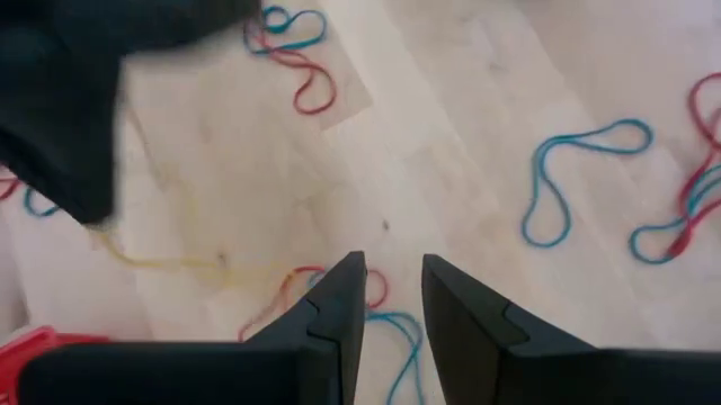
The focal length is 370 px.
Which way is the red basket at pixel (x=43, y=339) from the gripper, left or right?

left

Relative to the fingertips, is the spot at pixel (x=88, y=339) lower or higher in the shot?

lower

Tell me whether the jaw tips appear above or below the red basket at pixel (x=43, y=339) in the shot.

above

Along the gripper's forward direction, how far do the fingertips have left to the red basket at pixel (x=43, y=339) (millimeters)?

approx. 93 mm

